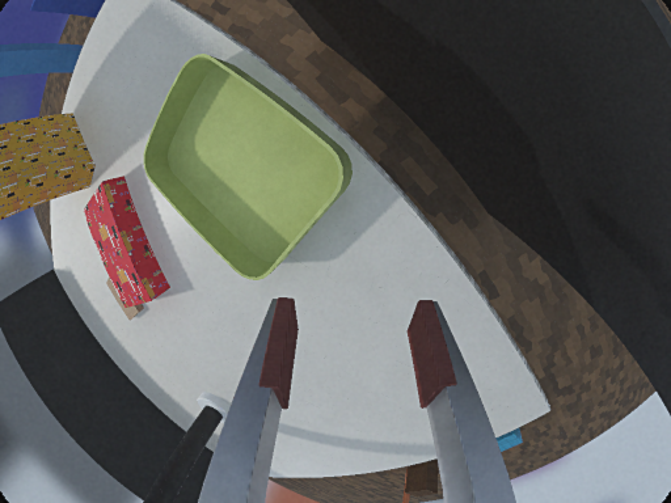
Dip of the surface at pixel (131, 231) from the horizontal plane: 90°
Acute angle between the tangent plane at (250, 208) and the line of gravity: 90°
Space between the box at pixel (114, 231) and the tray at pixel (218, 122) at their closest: 4 inches
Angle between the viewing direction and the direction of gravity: 26°
